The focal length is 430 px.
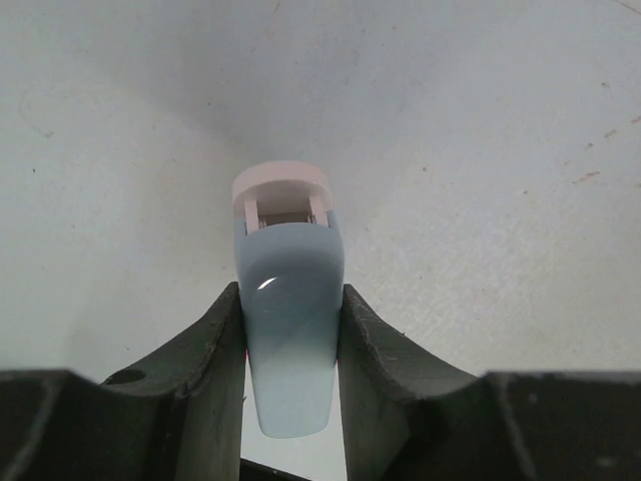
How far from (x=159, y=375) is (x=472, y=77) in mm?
162

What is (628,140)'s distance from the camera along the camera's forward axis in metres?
0.193

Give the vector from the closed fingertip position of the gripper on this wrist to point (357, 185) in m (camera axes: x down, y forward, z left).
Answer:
(-0.043, 0.044, -0.026)

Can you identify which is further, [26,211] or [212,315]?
[26,211]

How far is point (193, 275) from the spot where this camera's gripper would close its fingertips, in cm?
8.0

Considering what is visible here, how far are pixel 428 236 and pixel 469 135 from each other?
0.050 meters

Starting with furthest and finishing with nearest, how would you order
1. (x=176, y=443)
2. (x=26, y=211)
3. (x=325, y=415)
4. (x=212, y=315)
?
1. (x=26, y=211)
2. (x=325, y=415)
3. (x=212, y=315)
4. (x=176, y=443)

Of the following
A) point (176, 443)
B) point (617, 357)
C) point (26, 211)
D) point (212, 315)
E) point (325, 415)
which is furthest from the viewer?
point (617, 357)

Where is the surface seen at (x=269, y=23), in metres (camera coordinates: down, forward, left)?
(-0.081, 0.160, 0.019)

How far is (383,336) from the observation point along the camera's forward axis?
0.096 m

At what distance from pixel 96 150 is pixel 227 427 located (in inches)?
5.31

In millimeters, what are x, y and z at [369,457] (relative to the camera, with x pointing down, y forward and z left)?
(43, 85, -10)

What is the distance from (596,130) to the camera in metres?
0.189

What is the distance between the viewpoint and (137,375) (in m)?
0.072

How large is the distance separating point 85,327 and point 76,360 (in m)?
0.026

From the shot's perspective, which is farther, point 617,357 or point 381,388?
point 617,357

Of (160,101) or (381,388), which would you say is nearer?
(381,388)

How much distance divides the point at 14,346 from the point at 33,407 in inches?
9.55

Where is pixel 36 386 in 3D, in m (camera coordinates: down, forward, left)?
(0.012, 0.033, 0.023)

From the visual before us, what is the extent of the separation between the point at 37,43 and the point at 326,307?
148mm

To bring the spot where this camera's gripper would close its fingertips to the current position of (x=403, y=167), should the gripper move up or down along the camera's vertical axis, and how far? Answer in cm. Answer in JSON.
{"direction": "up", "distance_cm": 5.0}

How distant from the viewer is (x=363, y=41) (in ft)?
0.543

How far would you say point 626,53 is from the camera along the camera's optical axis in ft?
0.576

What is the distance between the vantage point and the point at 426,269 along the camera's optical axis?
0.217 metres

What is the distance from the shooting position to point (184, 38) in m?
0.160

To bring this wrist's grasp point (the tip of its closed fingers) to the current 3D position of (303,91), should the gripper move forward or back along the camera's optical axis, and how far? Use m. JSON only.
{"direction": "forward", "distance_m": 0.024}

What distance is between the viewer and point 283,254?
10.7 cm
